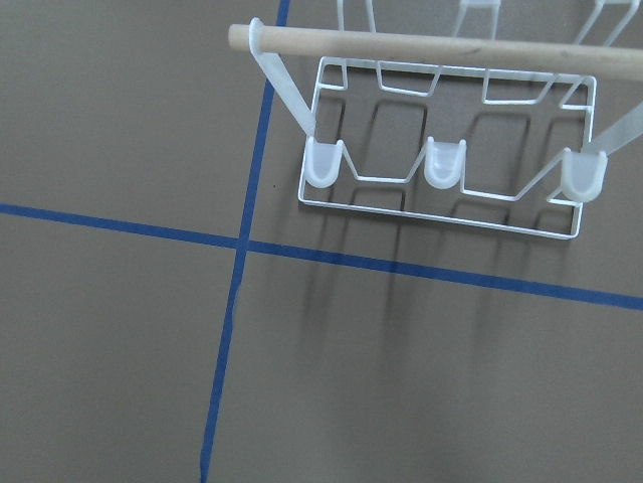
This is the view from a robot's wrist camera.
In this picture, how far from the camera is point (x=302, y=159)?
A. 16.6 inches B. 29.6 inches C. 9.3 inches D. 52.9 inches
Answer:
A
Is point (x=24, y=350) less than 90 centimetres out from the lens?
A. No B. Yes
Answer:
B
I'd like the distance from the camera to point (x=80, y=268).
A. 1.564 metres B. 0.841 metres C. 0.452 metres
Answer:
C
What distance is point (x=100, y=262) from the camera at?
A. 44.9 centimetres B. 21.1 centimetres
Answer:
A
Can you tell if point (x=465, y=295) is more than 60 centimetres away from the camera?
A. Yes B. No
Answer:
B
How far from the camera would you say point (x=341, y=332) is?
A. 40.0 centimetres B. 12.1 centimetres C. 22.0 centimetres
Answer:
A
